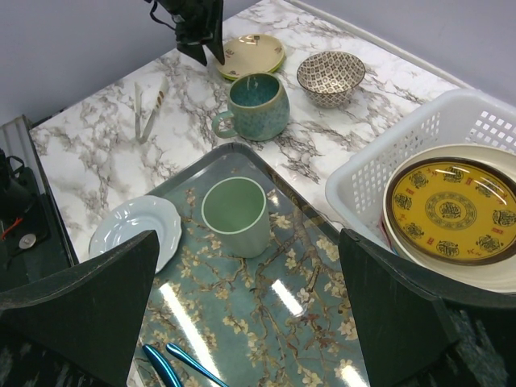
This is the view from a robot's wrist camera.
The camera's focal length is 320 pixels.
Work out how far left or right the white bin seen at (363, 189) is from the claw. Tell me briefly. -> Around 14.4cm right.
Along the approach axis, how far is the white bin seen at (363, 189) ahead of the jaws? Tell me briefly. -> Roughly 19.3cm.
